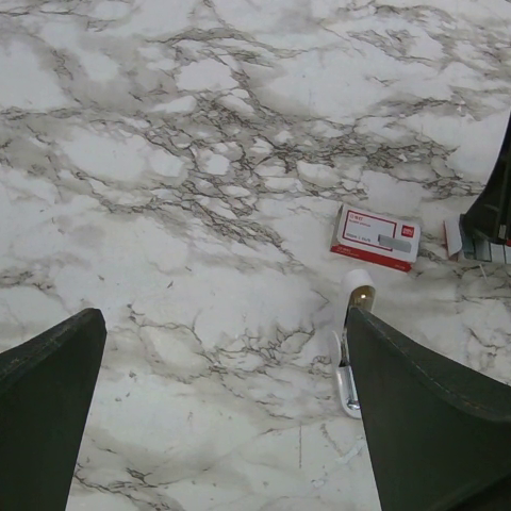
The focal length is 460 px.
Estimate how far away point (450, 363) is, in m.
0.10
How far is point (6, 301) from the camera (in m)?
0.36
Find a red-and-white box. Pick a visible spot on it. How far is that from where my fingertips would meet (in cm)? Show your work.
Where the fingertips would meet: at (224, 319), depth: about 14.9 cm
Red-and-white box: at (376, 238), depth: about 37.8 cm
Ahead = object depth - fingertip depth = 37.8 - 14.9 = 22.9 cm
Right of the fingertips: about 11.4 cm
Down from the fingertips: about -3.7 cm
Distance = sqrt(ahead^2 + right^2 + down^2) = sqrt(22.9^2 + 11.4^2 + (-3.7)^2) = 25.8 cm
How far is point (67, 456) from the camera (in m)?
0.12
